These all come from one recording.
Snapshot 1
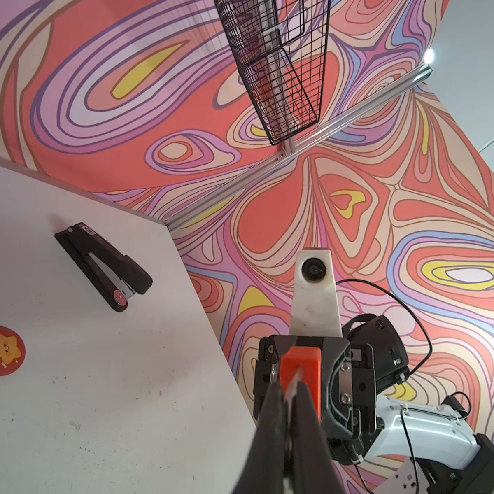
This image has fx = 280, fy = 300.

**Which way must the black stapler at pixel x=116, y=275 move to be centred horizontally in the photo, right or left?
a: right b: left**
a: right

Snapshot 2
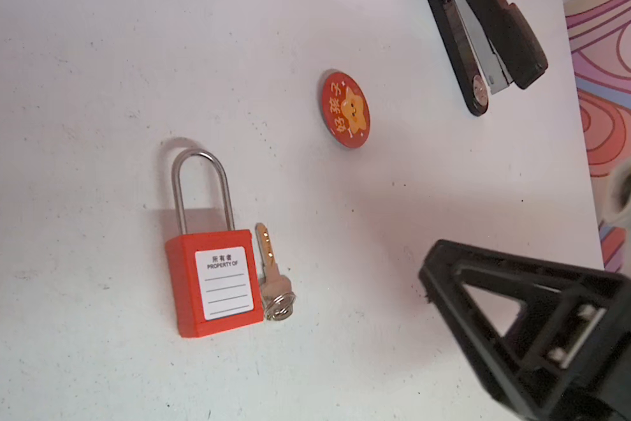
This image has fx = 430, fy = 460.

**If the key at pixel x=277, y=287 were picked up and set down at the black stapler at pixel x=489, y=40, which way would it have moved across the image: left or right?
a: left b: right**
b: right

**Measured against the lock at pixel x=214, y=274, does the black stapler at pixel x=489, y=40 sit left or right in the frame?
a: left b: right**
b: right

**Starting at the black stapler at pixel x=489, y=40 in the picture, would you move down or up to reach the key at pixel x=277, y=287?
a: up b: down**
b: down

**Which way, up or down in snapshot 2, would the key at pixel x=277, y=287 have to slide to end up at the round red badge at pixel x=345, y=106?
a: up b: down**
a: up

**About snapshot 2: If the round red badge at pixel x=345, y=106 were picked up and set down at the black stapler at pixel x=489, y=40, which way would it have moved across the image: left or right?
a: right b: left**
a: right

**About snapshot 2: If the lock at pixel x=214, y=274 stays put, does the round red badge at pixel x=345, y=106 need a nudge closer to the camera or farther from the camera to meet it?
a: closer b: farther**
a: closer

